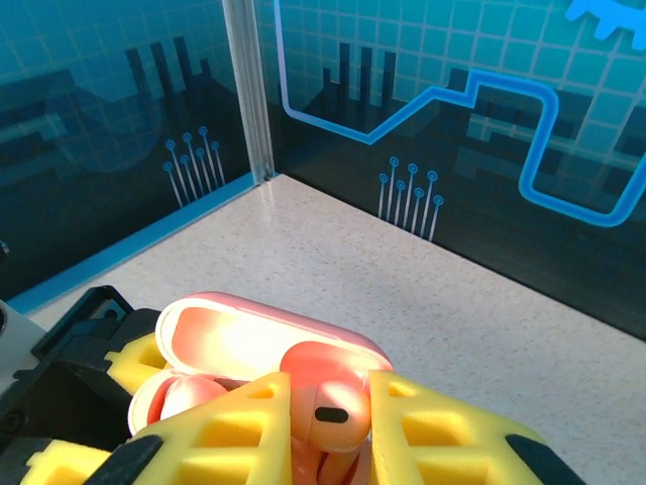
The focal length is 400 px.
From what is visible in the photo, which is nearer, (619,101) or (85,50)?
(619,101)

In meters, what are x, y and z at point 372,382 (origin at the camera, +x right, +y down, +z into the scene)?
(0.010, 0.029, 0.083)

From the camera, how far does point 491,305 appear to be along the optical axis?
1.937ft

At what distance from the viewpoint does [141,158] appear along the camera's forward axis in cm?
71.1

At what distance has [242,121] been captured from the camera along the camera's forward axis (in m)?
0.842

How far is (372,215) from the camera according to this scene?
0.772 m

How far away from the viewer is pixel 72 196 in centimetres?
64.6

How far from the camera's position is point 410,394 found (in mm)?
78

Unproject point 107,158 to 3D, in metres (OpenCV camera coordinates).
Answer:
(-0.367, -0.150, 0.664)

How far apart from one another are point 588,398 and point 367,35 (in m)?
0.575

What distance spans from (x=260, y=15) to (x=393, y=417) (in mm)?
798

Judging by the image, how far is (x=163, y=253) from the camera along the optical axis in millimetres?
701

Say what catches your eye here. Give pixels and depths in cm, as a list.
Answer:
- pink earbud [325, 388]: 8.7 cm

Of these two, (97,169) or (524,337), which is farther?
(97,169)

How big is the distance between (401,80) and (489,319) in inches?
14.85

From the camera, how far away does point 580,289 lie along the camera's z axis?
0.561m

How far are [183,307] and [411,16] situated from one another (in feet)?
1.864

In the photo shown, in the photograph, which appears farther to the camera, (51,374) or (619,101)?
(619,101)
